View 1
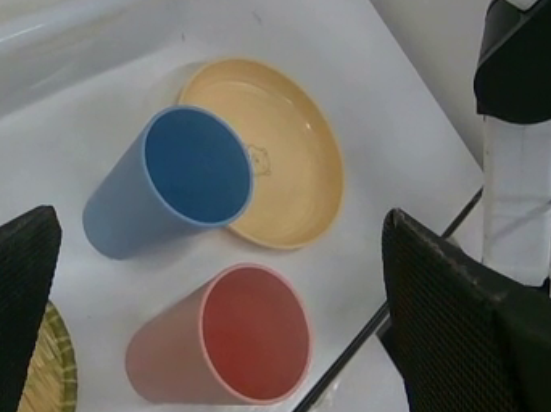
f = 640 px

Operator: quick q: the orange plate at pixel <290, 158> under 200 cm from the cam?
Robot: Yes
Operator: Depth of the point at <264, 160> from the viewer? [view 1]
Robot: 63.3 cm
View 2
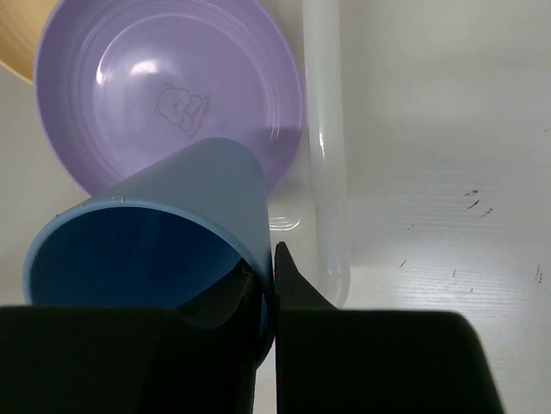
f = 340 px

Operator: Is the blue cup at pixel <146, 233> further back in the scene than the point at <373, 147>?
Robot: No
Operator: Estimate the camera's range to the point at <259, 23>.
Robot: 23.4 cm
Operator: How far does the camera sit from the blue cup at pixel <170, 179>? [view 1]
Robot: 48.1 cm
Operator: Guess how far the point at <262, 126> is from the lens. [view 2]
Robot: 27.9 cm
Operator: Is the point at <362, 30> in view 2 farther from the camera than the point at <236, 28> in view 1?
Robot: No
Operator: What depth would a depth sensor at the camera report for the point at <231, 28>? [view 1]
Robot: 67.5 cm
